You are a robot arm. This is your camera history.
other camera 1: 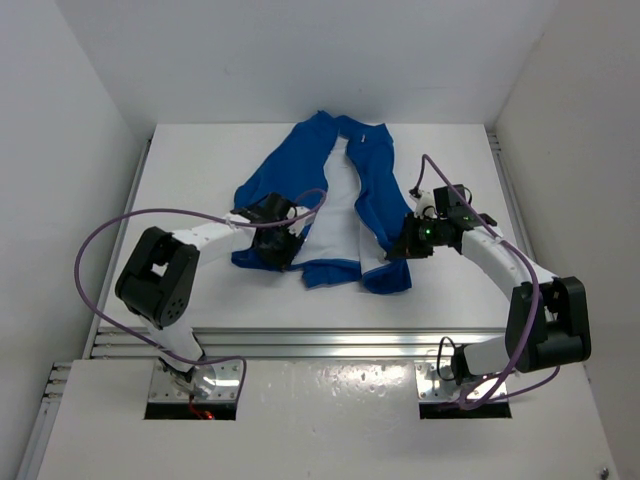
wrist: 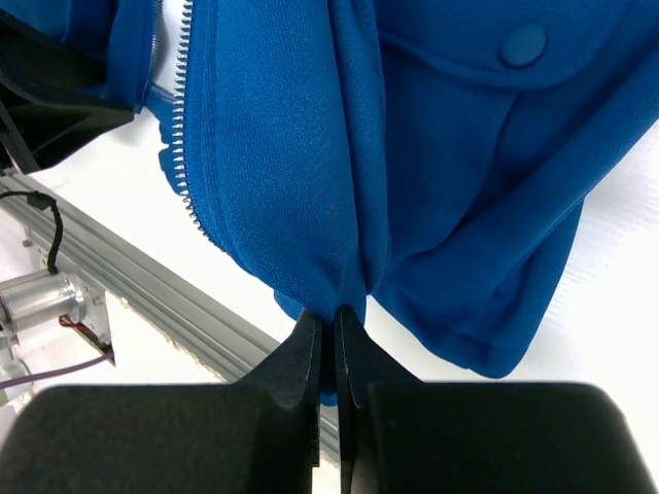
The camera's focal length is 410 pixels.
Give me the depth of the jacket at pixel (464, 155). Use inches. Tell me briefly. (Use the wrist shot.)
Maybe 7.0 inches.

